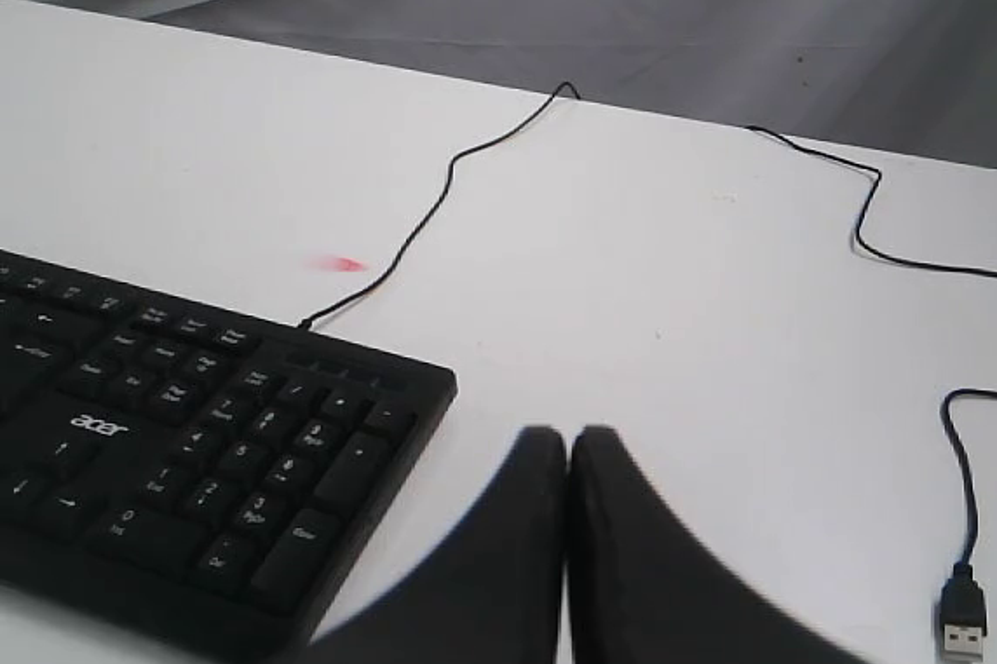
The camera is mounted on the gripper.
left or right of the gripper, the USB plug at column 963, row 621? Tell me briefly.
For the USB plug at column 963, row 621, it's right.
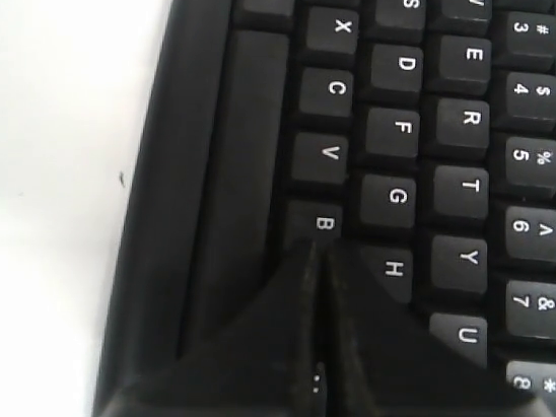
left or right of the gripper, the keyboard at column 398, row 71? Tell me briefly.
For the keyboard, it's right.
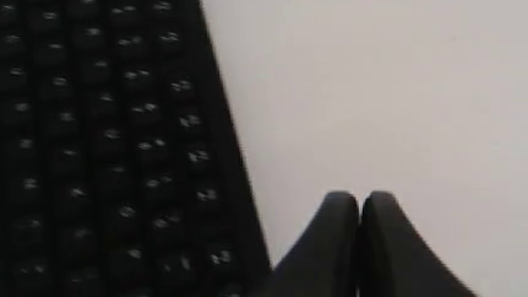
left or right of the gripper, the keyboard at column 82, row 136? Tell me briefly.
For the keyboard at column 82, row 136, it's left.
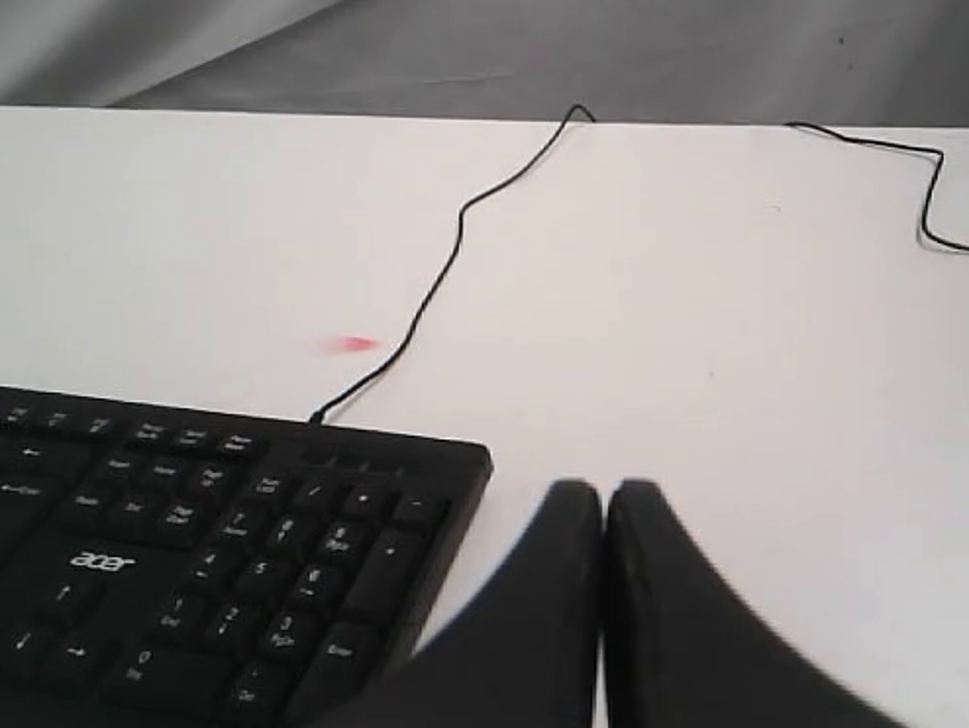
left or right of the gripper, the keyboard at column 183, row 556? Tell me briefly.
For the keyboard, it's left.
